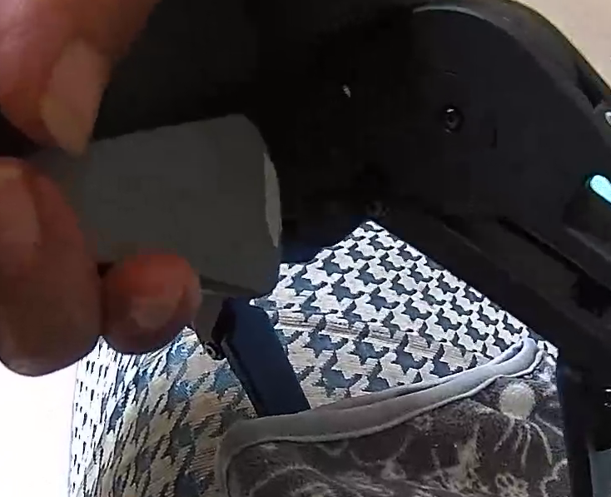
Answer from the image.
what is distance of the grey patterned garment located at (x=406, y=472) to the camera
Write numbers in words. Seven inches.
what is distance of the point at (x=421, y=86) to the camera
Write numbers in words. Four inches.
what is distance of the point at (x=46, y=196) to the camera
Write numbers in words. Three inches.
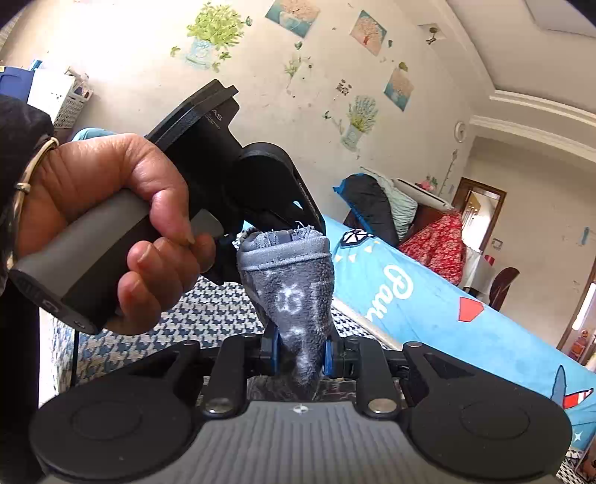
what is distance of the point at (x=533, y=279) to the camera
Write numbers in words. One hundred nine inches.
what is distance of the point at (x=278, y=215) to the camera
Write numbers in words. Seven inches.
what is distance of the point at (x=359, y=135) to the camera
Write numbers in words. Seventy-six inches.
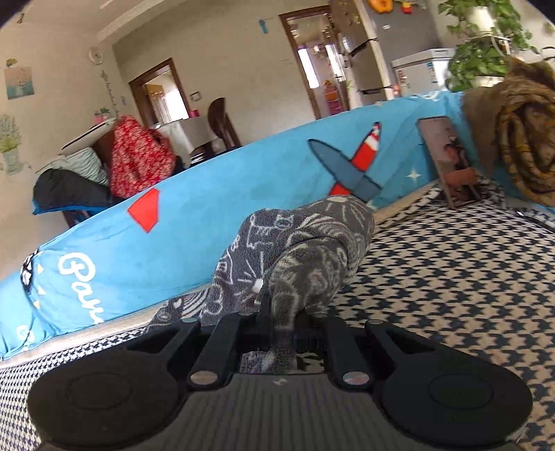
what is distance of the point at (x=480, y=142) to the camera
Write numbers in words. Eleven inches.
what is distance of the bright blue backrest cover located at (x=194, y=222) to the camera
Write numbers in words. Fourteen inches.
what is distance of the point at (x=308, y=63) to the camera
Write numbers in words. One hundred thirty-eight inches.
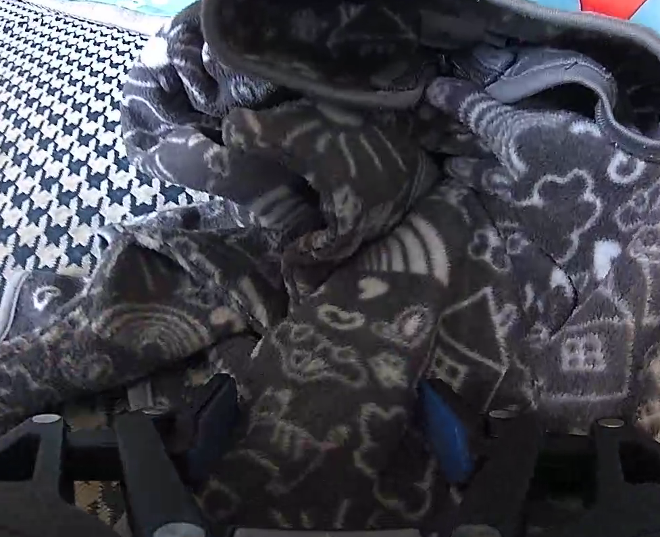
what is distance of the grey fleece garment located at (x=458, y=220) to the camera
Write numbers in words. Six inches.
what is distance of the point at (x=542, y=51) to the camera
Write numbers in words. Six inches.
what is distance of the point at (x=525, y=147) to the camera
Write numbers in words. Six inches.
